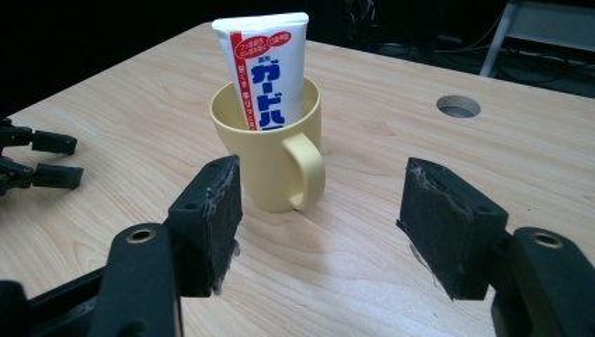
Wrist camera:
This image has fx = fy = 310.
Input: Guess how far the spot at <268, 55> is from the lens.
Options: 49.7cm | 20.0cm | 31.6cm
Output: 20.0cm
Input: Tell me how far into the scene the spot at <68, 93> sits, measured from the camera.
Options: 49.3cm | 100.7cm | 34.5cm | 70.4cm
Output: 49.3cm
Input: depth from camera for the spot at <206, 89>
Options: 216.9cm | 77.2cm | 129.4cm | 46.0cm
Output: 46.0cm
